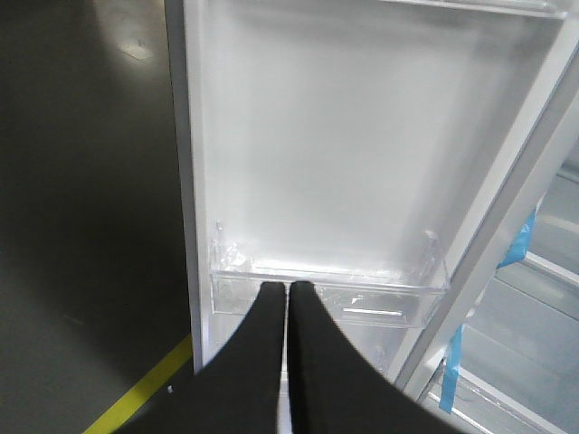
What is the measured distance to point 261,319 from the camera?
0.095 m

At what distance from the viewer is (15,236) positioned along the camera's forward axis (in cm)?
148.7

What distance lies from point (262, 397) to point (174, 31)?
1.222 feet

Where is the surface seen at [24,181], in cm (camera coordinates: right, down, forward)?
(-96.2, -7.7, 170.0)

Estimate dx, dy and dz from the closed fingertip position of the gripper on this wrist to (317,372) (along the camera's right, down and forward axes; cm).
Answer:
(0.6, -0.1, -4.4)

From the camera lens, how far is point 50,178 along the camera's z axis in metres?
1.726

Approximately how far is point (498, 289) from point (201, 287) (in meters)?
0.839

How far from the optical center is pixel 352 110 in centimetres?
44.7

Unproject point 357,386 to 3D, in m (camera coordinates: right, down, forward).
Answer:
(0.012, 0.029, 0.072)

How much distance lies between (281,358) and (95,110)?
89.11 inches

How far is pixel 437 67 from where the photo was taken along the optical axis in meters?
0.420

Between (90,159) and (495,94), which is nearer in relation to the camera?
(495,94)

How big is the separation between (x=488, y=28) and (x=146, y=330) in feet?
3.747

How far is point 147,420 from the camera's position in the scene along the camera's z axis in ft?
0.197

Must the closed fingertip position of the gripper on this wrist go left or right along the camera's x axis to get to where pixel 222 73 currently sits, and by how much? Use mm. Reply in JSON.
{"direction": "left", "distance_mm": 55}

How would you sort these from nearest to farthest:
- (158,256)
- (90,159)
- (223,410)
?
(223,410)
(158,256)
(90,159)

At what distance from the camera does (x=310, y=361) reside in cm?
8.0

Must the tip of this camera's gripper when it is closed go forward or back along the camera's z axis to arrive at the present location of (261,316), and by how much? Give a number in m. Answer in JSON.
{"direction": "back", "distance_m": 0.024}

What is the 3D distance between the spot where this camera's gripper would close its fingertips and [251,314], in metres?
0.024

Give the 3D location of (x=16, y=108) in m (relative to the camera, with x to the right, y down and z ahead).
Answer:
(-1.206, -0.420, 2.069)

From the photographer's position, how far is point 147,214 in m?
1.605

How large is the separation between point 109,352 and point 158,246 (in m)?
0.391

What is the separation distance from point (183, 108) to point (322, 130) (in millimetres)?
139

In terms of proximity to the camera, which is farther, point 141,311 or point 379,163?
point 141,311

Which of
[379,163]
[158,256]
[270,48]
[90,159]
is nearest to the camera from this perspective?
[270,48]

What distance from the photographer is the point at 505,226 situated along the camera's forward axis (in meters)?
0.539

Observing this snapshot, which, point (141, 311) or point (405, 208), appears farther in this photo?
point (141, 311)
